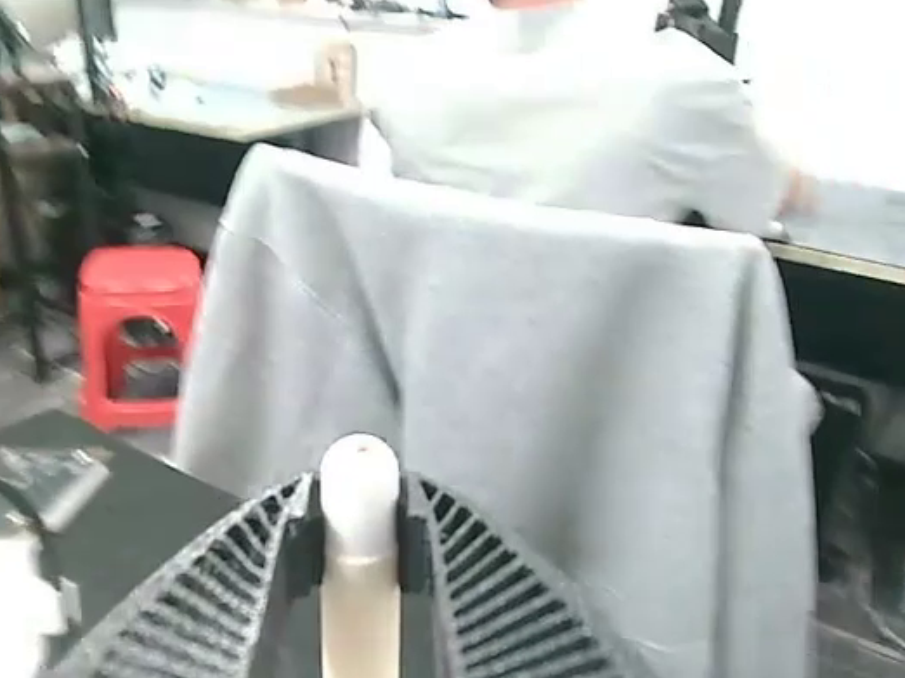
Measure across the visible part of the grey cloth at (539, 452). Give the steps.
Real size: about 52.4 cm
Endpoints: (184, 387), (812, 502)
Apparent size = sqrt((812 - 184)^2 + (502 - 387)^2) = 638 px
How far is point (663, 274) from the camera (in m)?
0.53
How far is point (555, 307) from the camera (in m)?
0.56
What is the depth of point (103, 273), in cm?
156.5
